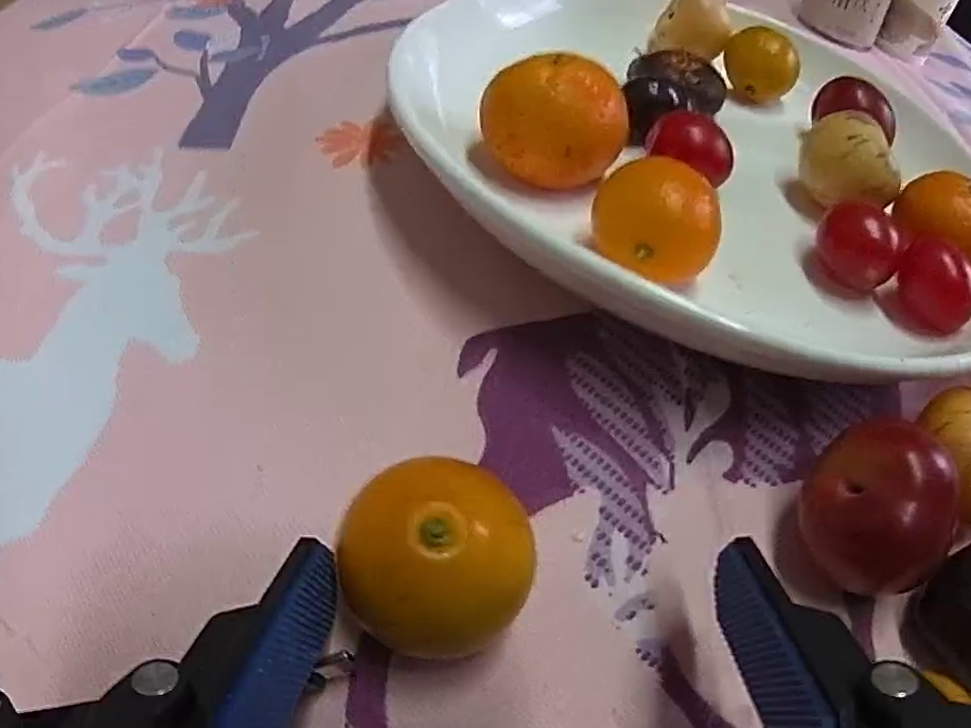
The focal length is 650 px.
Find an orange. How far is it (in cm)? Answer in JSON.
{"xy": [436, 540], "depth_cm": 10.4}
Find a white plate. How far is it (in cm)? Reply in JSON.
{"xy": [719, 316], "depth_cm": 13.8}
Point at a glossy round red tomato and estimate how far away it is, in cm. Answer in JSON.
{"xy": [936, 278], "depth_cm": 17.5}
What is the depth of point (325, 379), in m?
0.161
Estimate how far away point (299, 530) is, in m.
0.135
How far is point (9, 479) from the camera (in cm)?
12.3
